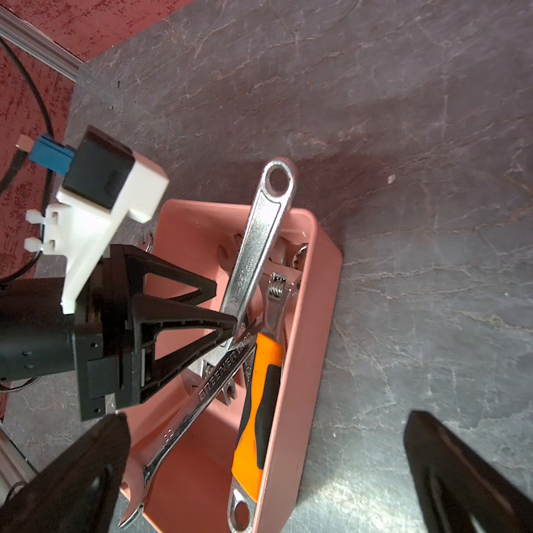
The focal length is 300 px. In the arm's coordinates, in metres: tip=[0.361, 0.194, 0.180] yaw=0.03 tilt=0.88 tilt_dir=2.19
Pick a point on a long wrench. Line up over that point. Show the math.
Long wrench: at (272, 202)
Spot straight below the gripper: (385, 378)
Offset right in the image ≈ -0.030 m
Offset up in the image ≈ 0.100 m
Image right, in the arm's axes = (cos(yaw), sin(yaw)) = (cos(0.03), sin(0.03)) = (1.000, 0.030)
Image up, in the arm's axes = (-sin(yaw), cos(yaw)) = (-0.030, 1.000)
Move = offset right × image right + offset up × image up = -0.030 × (1.000, 0.030) + 0.100 × (-0.030, 1.000) = (-0.033, 0.099) m
Goal = tip + move = (0.361, 0.194) + (-0.033, 0.099) = (0.328, 0.293) m
Length of the move = √((-0.033)² + 0.099²) = 0.104 m
Lined up to begin with (within 0.02 m)? 0.104 ≥ 0.02, so no
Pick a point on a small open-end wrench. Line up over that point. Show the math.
Small open-end wrench: at (144, 461)
Spot straight below the gripper: (385, 378)
Offset right in the image ≈ -0.172 m
Offset up in the image ≈ -0.064 m
Image right, in the arm's axes = (cos(yaw), sin(yaw)) = (cos(0.03), sin(0.03)) = (1.000, 0.030)
Image up, in the arm's axes = (-sin(yaw), cos(yaw)) = (-0.030, 1.000)
Move = offset right × image right + offset up × image up = -0.172 × (1.000, 0.030) + (-0.064) × (-0.030, 1.000) = (-0.170, -0.069) m
Goal = tip + move = (0.361, 0.194) + (-0.170, -0.069) = (0.191, 0.125) m
Length of the move = √((-0.170)² + (-0.069)²) = 0.183 m
Lined up to begin with (within 0.02 m)? 0.183 ≥ 0.02, so no
